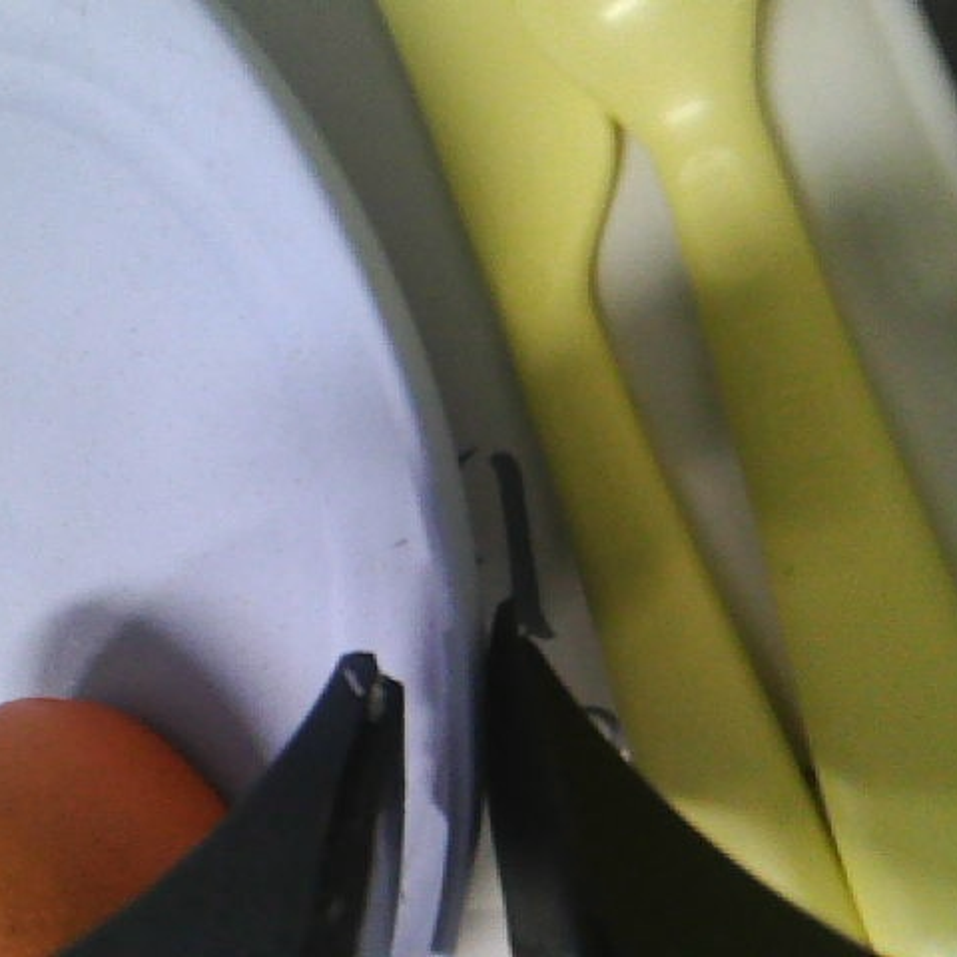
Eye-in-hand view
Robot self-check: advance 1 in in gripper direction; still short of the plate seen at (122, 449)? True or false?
True
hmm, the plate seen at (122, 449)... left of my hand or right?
Left
